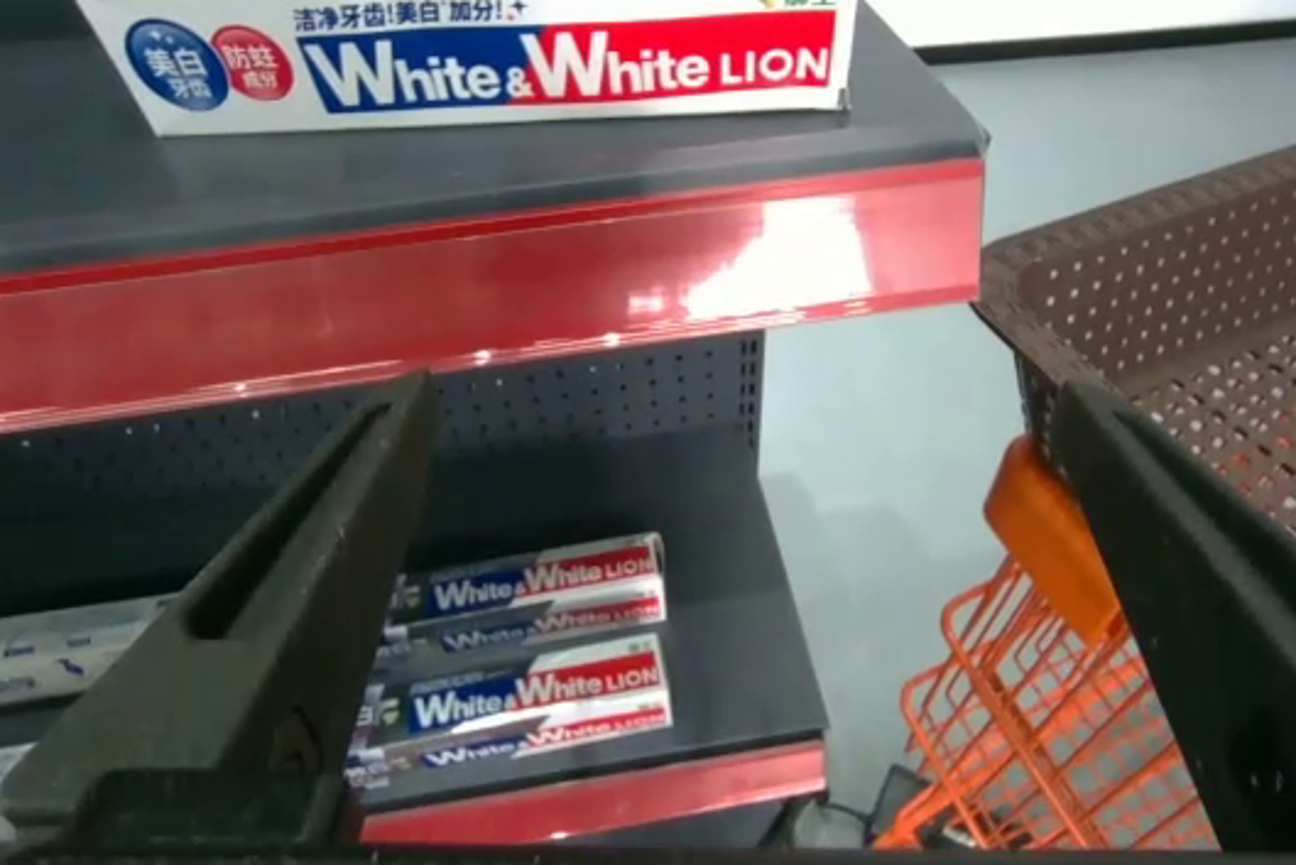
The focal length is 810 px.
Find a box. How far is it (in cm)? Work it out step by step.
Pixel: (248, 57)
Edge pixels: (111, 58), (848, 58)
Size in the image = 848 - 111 = 737 px
Real size ≈ 21.5 cm
Distance from the camera = focal length × real size / size in the image = 810 × 21.5 / 737 = 23.6 cm
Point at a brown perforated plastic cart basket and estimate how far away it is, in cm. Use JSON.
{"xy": [1255, 297], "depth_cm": 35.5}
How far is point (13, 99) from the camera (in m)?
0.269
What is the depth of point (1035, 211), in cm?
174.8
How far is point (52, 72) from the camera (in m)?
0.287
